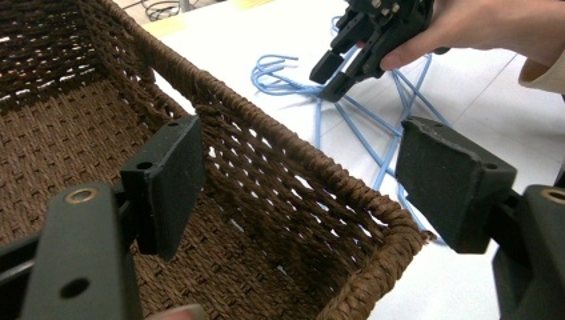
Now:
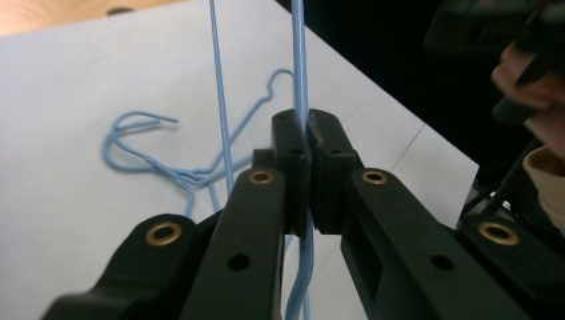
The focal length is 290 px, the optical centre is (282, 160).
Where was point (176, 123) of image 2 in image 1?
[296, 60]
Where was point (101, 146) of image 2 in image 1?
[249, 77]
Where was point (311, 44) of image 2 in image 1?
hidden
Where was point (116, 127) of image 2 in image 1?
[257, 66]
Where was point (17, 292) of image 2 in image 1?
hidden
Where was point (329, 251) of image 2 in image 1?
hidden
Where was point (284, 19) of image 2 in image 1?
out of view
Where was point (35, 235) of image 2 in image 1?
hidden
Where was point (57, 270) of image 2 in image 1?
hidden
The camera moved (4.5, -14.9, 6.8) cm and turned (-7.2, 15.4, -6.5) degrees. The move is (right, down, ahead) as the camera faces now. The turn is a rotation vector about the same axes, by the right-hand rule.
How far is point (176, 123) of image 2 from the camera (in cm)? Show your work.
Same point in image 1: (296, 60)
Lens distortion: small
Without the rotation = (296, 60) rotated by (7.2, -15.4, 6.5) degrees = (230, 13)
Parallax in y = 13 - 123 = -110 px
Pixels from centre = 13 - 160 = -147 px
Depth = (focal length * move down - pixels from centre * move ahead) / parallax = (290 * (-14.9) - (-147) * 6.8) / (-110) = (-4321 - (-999.6)) / (-110) = -3321.4 / (-110) = 30.2 cm
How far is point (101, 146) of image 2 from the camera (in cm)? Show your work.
Same point in image 1: (249, 77)
Lens distortion: small
Without the rotation = (249, 77) rotated by (7.2, -15.4, 6.5) degrees = (175, 20)
Parallax in y = 20 - 146 = -126 px
Pixels from centre = 20 - 160 = -140 px
Depth = (focal length * move down - pixels from centre * move ahead) / parallax = (290 * (-14.9) - (-140) * 6.8) / (-126) = (-4321 - (-952)) / (-126) = -3369 / (-126) = 26.7 cm
